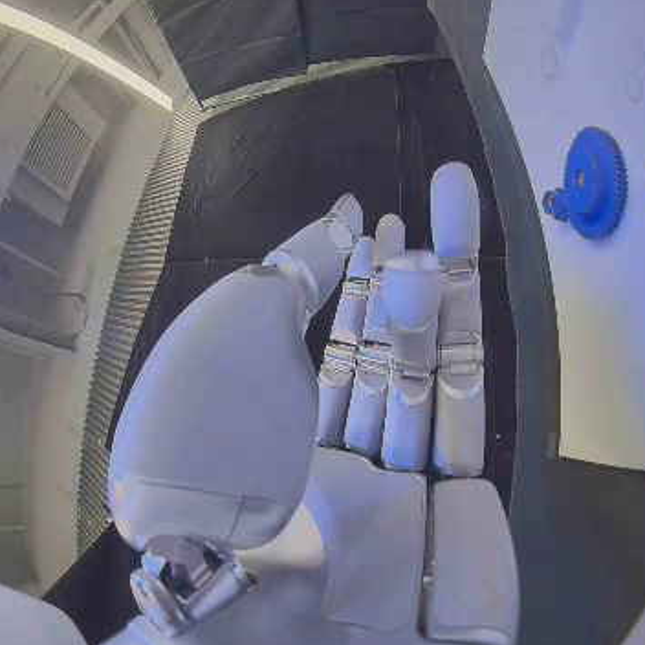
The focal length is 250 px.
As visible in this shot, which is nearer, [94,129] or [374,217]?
[374,217]

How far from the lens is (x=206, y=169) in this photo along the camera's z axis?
106.9cm

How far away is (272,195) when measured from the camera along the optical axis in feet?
2.961

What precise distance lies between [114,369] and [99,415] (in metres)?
0.223

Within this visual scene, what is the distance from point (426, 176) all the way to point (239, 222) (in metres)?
0.710

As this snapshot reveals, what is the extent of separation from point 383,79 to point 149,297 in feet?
4.381

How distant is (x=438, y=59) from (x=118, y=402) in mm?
1928

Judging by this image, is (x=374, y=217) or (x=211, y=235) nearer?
(x=374, y=217)

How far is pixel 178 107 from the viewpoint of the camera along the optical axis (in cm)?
137.7

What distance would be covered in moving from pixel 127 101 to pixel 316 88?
2248 mm

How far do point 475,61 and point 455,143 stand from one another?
0.559 metres

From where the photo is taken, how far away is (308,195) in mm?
852

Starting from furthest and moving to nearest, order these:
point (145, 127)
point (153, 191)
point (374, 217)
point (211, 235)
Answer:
point (145, 127), point (153, 191), point (211, 235), point (374, 217)

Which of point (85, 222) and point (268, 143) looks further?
point (85, 222)

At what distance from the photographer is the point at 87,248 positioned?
4.104 ft

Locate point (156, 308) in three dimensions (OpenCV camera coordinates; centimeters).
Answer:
(-74.0, -4.1, 95.7)

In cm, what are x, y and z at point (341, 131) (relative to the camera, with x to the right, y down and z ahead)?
(8.8, -60.3, 86.9)

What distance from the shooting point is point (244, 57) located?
0.892 meters

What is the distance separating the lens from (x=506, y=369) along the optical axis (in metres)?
0.580

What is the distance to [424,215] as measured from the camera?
716mm

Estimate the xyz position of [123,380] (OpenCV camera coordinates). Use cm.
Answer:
(-90.6, 23.1, 90.5)

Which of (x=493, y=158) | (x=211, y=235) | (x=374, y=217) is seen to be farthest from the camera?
(x=211, y=235)

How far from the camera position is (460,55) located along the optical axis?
0.961 feet
